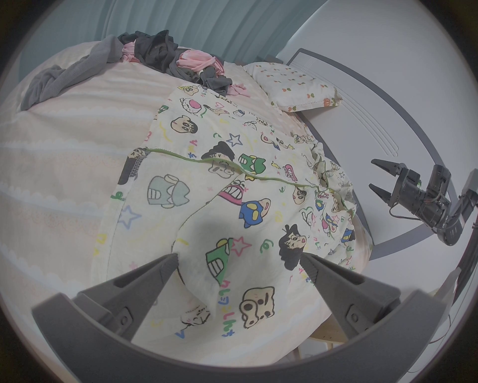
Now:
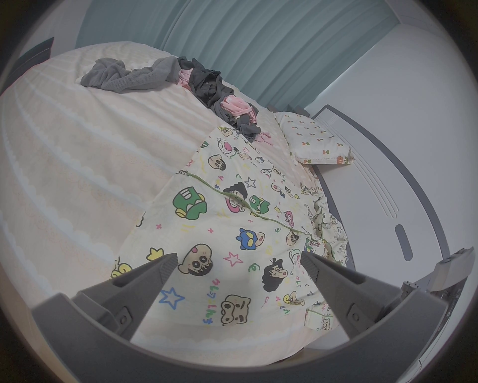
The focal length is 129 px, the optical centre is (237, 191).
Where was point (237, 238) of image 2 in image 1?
[237, 215]
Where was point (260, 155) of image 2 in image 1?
[238, 108]
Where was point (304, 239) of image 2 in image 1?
[313, 193]
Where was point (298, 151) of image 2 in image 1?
[280, 99]
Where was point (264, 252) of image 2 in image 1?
[273, 221]
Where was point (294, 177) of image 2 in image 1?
[282, 127]
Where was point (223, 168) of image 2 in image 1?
[195, 130]
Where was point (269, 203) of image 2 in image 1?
[264, 160]
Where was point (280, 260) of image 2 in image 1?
[294, 226]
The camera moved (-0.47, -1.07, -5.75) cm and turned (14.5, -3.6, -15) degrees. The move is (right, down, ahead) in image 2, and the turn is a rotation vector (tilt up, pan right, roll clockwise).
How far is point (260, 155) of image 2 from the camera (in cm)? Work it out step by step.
Same point in image 1: (238, 108)
Lens distortion: too large to triangulate
Estimated depth ≈ 39.3 cm
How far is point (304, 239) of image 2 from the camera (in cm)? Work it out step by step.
Same point in image 1: (313, 193)
Lens distortion: too large to triangulate
Estimated depth ≈ 27.1 cm
